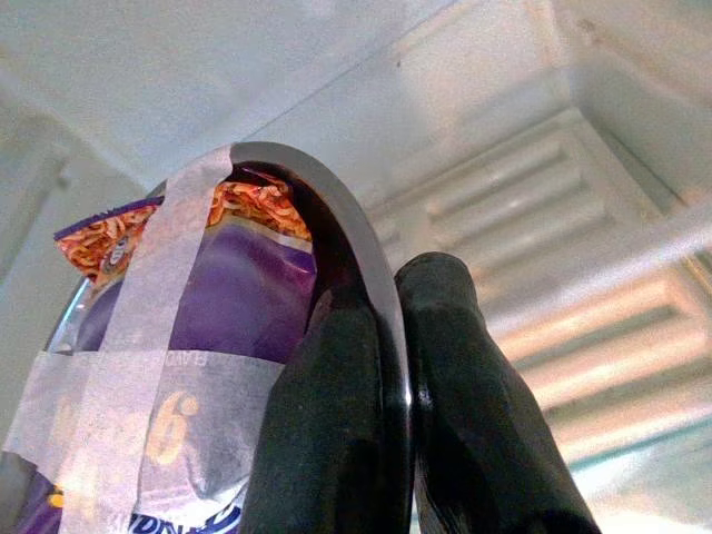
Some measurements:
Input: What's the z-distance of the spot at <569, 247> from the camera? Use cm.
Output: Approximately 28.1 cm.
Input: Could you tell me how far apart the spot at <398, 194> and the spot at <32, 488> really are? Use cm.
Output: Approximately 30.8 cm.
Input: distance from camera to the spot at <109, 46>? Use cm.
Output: Approximately 29.0 cm.
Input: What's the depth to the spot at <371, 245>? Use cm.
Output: Approximately 8.9 cm.
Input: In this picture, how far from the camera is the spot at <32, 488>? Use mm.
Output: Approximately 118 mm.
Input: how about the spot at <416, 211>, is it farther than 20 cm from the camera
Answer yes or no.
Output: Yes.
